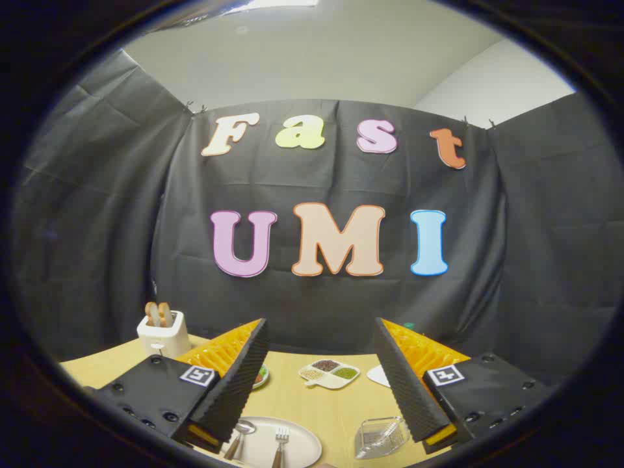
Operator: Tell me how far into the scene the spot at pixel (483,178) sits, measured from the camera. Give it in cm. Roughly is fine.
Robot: 75 centimetres
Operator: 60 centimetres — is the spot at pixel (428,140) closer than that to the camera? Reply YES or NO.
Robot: NO
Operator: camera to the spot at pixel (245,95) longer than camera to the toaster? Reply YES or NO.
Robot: YES
